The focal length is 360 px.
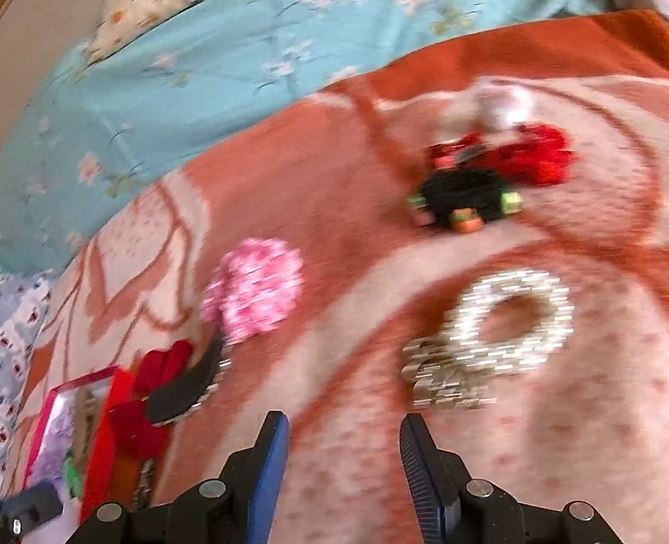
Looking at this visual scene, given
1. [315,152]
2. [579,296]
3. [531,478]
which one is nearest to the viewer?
[531,478]

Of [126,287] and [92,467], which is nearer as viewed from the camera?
[92,467]

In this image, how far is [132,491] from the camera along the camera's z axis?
9.74 inches

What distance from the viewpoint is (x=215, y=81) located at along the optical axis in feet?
1.490

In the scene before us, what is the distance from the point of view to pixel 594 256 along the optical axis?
157 mm

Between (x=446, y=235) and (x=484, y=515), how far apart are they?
0.184 m

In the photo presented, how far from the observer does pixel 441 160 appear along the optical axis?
10.17 inches

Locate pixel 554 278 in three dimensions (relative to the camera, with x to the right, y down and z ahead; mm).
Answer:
(109, -1, 153)

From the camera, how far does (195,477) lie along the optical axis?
201mm

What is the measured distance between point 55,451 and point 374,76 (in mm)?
615

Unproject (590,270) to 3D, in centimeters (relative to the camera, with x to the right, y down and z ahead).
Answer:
(13.5, -0.6, 15.3)

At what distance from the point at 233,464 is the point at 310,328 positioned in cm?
15.3

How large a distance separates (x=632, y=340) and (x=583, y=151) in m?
0.161

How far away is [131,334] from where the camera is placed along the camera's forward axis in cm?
40.3

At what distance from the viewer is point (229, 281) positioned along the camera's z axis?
0.900 ft

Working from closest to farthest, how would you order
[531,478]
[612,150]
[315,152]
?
[531,478]
[612,150]
[315,152]

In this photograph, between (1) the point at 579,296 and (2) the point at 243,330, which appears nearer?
(1) the point at 579,296

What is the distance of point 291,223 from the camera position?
33.5cm

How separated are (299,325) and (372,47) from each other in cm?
41.5

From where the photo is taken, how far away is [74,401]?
356 millimetres

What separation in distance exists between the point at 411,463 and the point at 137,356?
382 mm

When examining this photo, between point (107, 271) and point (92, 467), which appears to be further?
point (107, 271)

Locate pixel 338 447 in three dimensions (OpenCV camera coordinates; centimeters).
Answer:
(0.2, 8.8, 16.5)
